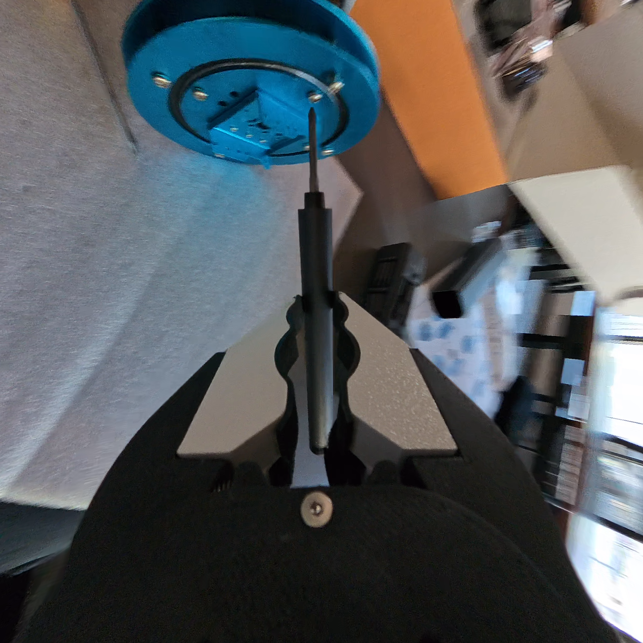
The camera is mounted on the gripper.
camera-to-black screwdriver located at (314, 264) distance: 13.5cm
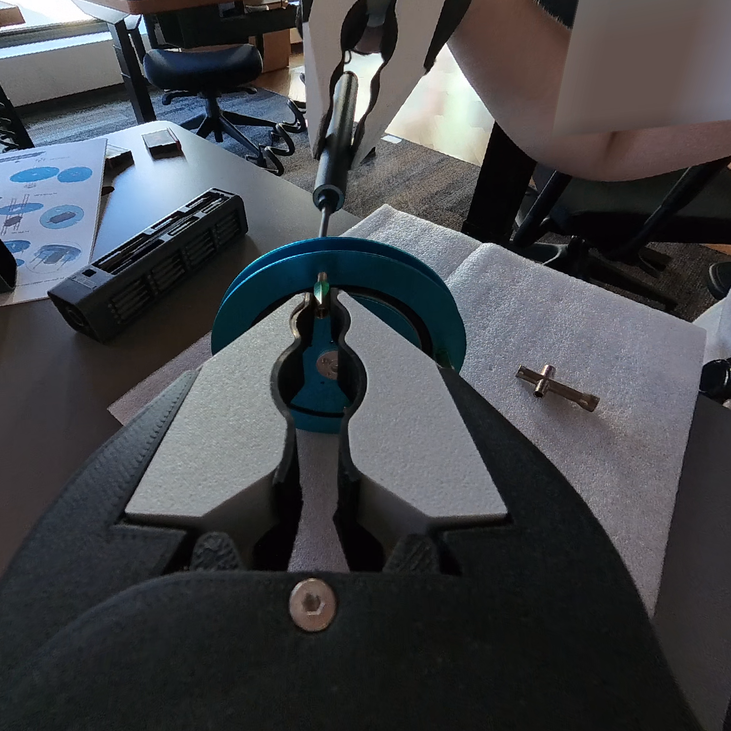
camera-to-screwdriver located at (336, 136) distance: 20.8cm
